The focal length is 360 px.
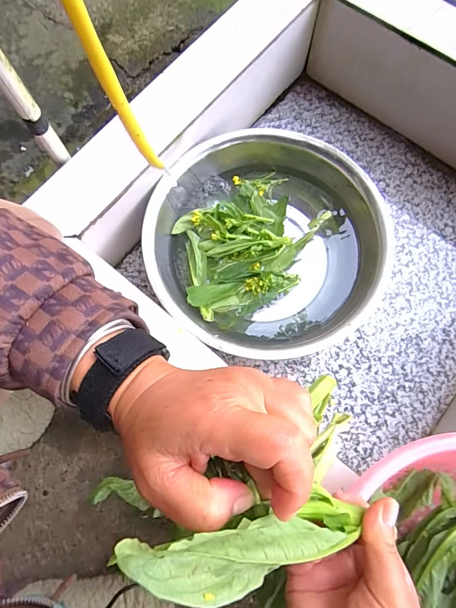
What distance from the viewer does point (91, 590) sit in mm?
491

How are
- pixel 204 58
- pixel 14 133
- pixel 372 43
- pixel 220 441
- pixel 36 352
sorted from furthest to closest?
pixel 14 133 → pixel 372 43 → pixel 204 58 → pixel 36 352 → pixel 220 441

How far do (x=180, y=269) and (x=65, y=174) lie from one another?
21.9 cm

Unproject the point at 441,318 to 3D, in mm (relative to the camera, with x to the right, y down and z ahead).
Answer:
(369, 25, 616)

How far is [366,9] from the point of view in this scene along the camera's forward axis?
1.850ft

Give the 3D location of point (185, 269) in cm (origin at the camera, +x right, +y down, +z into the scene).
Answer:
(-7.0, -5.6, 58.3)

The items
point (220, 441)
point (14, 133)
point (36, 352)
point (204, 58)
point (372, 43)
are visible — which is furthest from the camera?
point (14, 133)

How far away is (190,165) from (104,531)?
59.6cm

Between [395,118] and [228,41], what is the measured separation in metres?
0.36

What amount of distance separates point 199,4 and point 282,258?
1.996 feet

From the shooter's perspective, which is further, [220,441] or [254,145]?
[254,145]

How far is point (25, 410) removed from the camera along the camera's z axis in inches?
21.35

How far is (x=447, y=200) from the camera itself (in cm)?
67.0

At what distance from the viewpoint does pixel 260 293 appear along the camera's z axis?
564 millimetres

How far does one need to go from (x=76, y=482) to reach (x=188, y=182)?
0.53 meters

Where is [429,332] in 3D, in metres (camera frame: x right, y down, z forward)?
(0.346, 0.050, 0.610)

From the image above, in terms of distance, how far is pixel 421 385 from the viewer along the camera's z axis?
1.930ft

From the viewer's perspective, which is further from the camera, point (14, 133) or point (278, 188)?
point (14, 133)

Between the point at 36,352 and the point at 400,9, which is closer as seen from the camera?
the point at 36,352

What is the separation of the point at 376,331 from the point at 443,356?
0.12 metres

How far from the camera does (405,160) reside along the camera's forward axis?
69.1 centimetres

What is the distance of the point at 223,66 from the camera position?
0.54 meters

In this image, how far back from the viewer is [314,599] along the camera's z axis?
0.726ft
